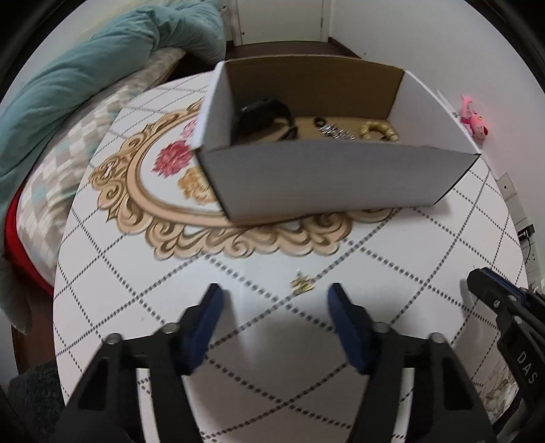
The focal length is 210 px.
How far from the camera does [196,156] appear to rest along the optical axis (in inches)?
3.41

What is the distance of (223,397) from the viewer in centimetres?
10.0

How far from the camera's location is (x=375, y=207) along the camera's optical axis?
143 mm

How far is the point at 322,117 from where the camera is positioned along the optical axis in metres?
0.190

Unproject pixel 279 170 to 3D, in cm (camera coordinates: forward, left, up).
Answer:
(10.0, -0.2, 3.0)

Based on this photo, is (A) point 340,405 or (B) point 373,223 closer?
(A) point 340,405

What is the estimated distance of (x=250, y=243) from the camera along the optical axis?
14.1 cm

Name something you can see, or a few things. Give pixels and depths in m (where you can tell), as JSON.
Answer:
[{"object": "small gold earring", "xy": [301, 285], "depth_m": 0.128}, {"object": "open white cardboard box", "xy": [327, 177], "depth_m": 0.108}, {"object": "black band", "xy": [262, 116]}, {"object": "gold bracelet", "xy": [380, 128]}, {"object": "teal duvet", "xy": [85, 68]}, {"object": "patterned table", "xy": [238, 266], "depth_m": 0.135}]

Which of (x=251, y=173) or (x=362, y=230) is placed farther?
(x=362, y=230)

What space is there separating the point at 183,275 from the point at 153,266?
0.092 ft

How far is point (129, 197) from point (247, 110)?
13.5cm

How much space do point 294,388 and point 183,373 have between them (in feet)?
0.248

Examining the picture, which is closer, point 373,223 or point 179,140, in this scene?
point 373,223

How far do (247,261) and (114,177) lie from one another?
185 mm

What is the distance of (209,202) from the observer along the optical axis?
0.508ft

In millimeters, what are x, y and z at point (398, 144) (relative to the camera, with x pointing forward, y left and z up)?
(84, -61, 43)

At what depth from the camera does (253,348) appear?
0.113 m

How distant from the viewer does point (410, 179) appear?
0.112 meters
